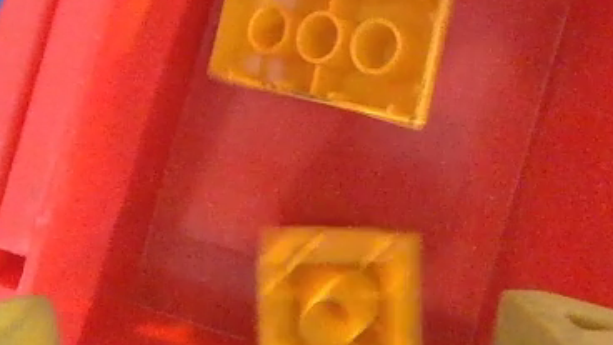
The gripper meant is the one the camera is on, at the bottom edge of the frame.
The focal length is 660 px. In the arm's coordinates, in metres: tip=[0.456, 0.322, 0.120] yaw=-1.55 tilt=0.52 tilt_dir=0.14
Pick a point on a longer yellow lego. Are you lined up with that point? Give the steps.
Longer yellow lego: pixel (328, 42)
Spot straight below the gripper: (292, 251)
Offset right in the image ≈ 0.010 m
Offset up in the image ≈ 0.049 m
Image right, in the arm's axes = (cos(yaw), sin(yaw)) = (cos(-1.55), sin(-1.55)) = (0.021, -1.000)
Image up, in the arm's axes = (-sin(yaw), cos(yaw)) = (1.000, 0.021)
Move = offset right * image right + offset up * image up = 0.010 * (0.021, -1.000) + 0.049 * (1.000, 0.021) = (0.049, -0.009) m
New position = tip + move = (0.456, 0.322) + (0.049, -0.009) = (0.505, 0.313) m
Distance to move = sqrt(0.049^2 + (-0.009)^2) = 0.050 m
Lined up (within 0.02 m)? 0.050 >= 0.02, so no
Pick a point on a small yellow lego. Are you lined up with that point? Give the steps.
Small yellow lego: pixel (338, 310)
Spot straight below the gripper: (292, 251)
Offset right in the image ≈ 0.011 m
Offset up in the image ≈ -0.013 m
Image right, in the arm's axes = (cos(yaw), sin(yaw)) = (cos(-1.55), sin(-1.55)) = (0.021, -1.000)
Image up, in the arm's axes = (-sin(yaw), cos(yaw)) = (1.000, 0.021)
Move = offset right * image right + offset up * image up = 0.011 * (0.021, -1.000) + (-0.013) * (1.000, 0.021) = (-0.013, -0.011) m
New position = tip + move = (0.456, 0.322) + (-0.013, -0.011) = (0.443, 0.311) m
Distance to move = sqrt((-0.013)^2 + (-0.011)^2) = 0.017 m
Lined up (within 0.02 m)? 0.017 < 0.02, so yes
